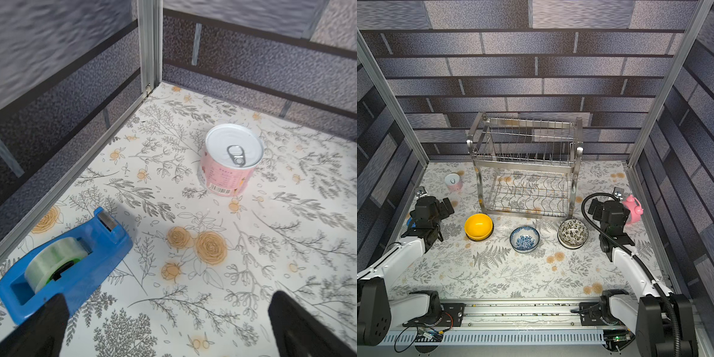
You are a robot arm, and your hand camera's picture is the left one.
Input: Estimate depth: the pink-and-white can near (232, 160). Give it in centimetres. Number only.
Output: 25.4
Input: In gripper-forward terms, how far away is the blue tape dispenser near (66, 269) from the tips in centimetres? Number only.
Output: 7.7
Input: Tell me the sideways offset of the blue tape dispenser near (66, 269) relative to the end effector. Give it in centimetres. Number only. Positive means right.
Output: -9.4
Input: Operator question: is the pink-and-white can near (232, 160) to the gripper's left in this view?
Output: No
